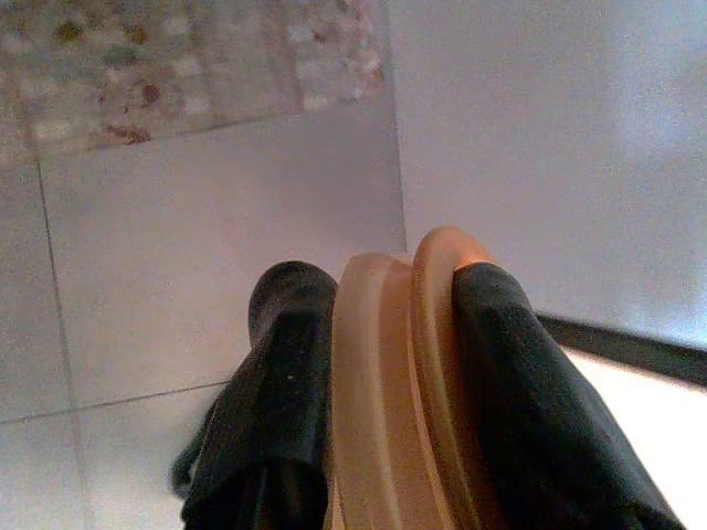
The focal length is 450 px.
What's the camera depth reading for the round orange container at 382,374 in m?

0.068 meters.

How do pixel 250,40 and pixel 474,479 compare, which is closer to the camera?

Pixel 474,479.

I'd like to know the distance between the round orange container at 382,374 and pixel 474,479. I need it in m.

0.019 meters.

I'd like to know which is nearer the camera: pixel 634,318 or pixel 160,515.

Pixel 634,318.

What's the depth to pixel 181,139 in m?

0.619 meters.

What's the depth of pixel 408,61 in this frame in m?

0.649 meters.

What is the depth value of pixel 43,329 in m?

0.587 meters.

